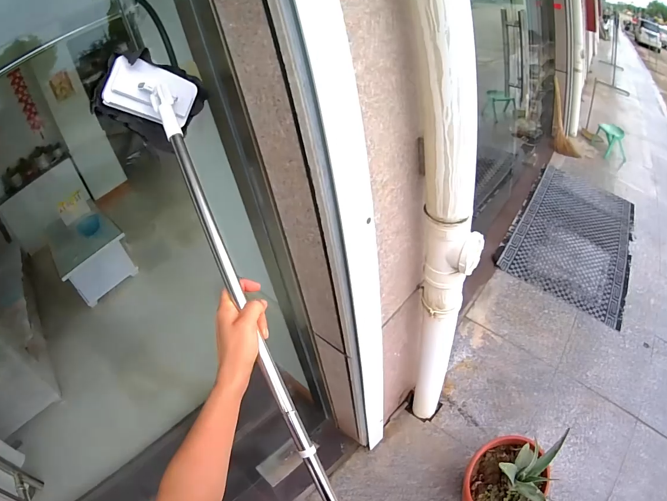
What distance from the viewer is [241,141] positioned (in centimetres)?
67.3

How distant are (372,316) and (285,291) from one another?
0.268 meters

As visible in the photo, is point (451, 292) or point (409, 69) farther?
point (451, 292)

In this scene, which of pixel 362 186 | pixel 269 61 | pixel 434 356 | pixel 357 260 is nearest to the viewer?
pixel 269 61

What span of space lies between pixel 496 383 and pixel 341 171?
4.545ft

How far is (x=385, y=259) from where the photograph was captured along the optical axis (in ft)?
2.785

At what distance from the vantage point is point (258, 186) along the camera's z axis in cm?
73.2

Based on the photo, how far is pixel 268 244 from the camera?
86.4cm

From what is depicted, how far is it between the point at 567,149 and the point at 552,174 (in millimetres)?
470

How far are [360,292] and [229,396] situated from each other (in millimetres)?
399

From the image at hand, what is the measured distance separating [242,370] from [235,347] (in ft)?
0.100

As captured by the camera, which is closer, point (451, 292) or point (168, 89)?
point (168, 89)

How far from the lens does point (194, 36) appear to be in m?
0.546

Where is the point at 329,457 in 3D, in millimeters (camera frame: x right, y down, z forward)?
(12, 850, 1326)

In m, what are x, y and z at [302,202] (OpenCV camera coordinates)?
(-0.055, -0.086, 0.646)

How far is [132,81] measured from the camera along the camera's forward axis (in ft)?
1.463

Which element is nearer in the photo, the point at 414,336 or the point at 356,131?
the point at 356,131

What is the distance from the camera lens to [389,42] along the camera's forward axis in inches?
23.16

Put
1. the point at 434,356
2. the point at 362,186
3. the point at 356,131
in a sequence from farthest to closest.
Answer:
the point at 434,356
the point at 362,186
the point at 356,131

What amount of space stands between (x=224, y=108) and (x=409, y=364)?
42.12 inches

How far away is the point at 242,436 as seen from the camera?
1451 mm

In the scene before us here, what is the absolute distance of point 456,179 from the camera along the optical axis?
0.717 meters

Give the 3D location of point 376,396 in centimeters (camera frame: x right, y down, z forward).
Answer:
(14.4, 45.1, 106.9)
